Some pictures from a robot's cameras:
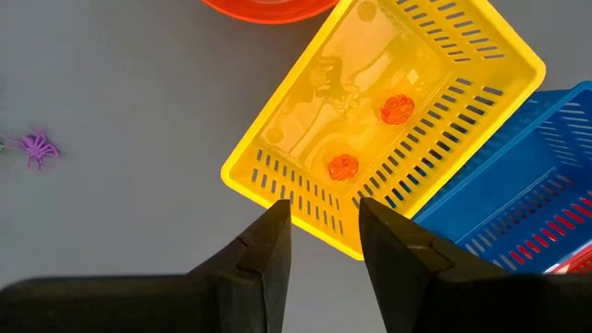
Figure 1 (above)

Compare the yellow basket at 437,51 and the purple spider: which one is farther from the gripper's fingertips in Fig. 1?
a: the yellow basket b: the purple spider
b: the purple spider
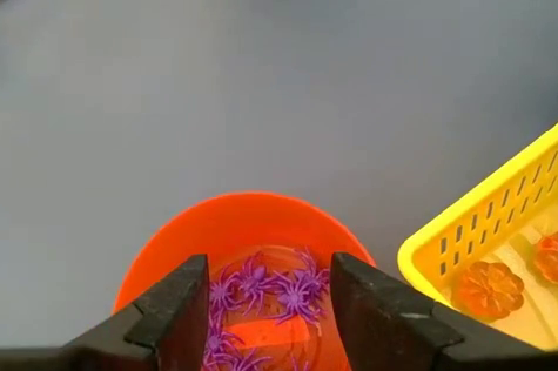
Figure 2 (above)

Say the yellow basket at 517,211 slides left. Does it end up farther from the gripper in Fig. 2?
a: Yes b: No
b: No
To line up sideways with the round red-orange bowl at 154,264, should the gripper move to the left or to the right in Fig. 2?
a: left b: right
a: left
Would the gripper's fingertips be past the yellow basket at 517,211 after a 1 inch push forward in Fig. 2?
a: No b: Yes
a: No
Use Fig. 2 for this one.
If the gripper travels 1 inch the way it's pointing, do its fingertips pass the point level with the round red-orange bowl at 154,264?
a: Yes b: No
b: No
